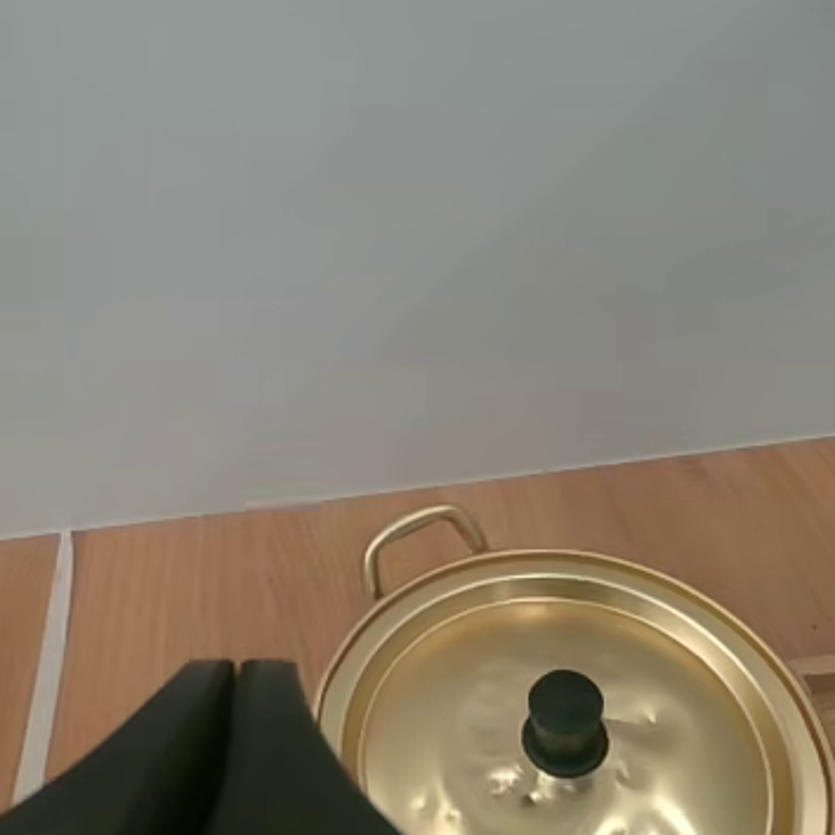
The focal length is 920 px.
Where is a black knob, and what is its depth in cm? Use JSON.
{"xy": [564, 734], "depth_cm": 27.7}
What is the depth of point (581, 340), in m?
0.44
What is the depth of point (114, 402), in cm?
44.3
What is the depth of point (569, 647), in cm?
33.3
